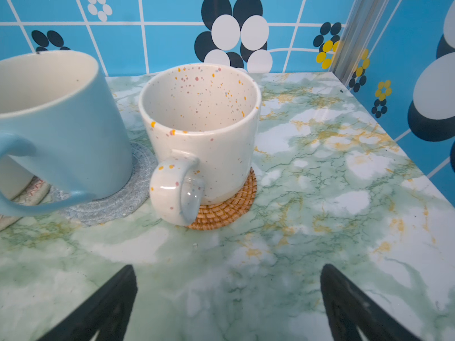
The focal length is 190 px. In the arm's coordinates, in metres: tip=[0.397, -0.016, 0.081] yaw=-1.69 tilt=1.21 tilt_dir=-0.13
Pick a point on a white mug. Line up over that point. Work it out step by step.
White mug: pixel (200, 102)
Going straight down, the gripper lands at: (220, 303)
Offset right in the picture: about -0.024 m
Offset up in the picture: about 0.140 m
Picture right, in the arm's axes = (cos(yaw), sin(yaw)) = (cos(-1.69), sin(-1.69)) = (-0.119, -0.993)
Picture up, in the arm's axes = (-sin(yaw), cos(yaw)) = (0.993, -0.119)
Move = offset right * picture right + offset up * picture up = -0.024 * (-0.119, -0.993) + 0.140 * (0.993, -0.119) = (0.142, 0.007) m
New position = tip + move = (0.397, -0.016) + (0.142, 0.007) = (0.539, -0.009) m
Distance to move = sqrt(0.142^2 + 0.007^2) = 0.142 m
Lined up to begin with (within 0.02 m)? 0.142 >= 0.02, so no
